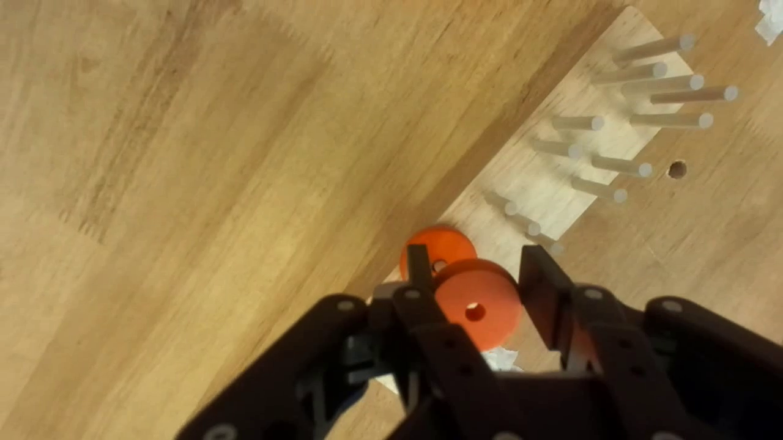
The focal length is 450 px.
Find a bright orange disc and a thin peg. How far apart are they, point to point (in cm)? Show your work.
Bright orange disc: pixel (449, 246), depth: about 21.3 cm
Thin peg: pixel (613, 164), depth: about 20.9 cm
Gap in the image plane: about 8.5 cm
Depth gap = 21.3 - 20.9 = 0.4 cm
Straight-line distance = sqrt(gap in the image plane^2 + depth gap^2) = sqrt(8.5^2 + 0.4^2) = 8.5 cm
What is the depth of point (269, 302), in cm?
22.7
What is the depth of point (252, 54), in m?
0.20
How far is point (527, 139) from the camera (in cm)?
21.5
